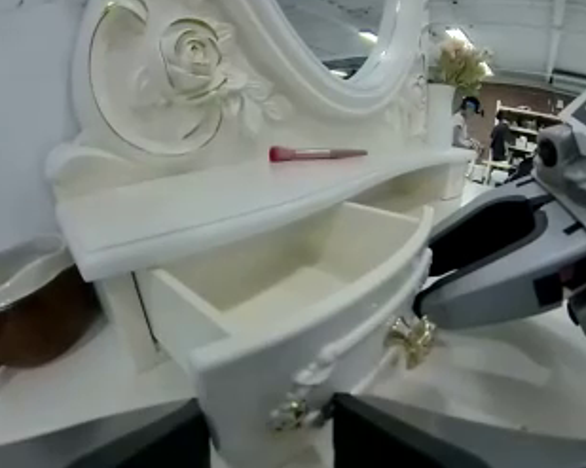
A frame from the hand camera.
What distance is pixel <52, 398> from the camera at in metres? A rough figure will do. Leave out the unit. 0.12
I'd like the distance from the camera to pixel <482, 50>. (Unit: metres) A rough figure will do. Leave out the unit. 0.58
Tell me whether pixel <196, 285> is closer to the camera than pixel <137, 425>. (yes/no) no
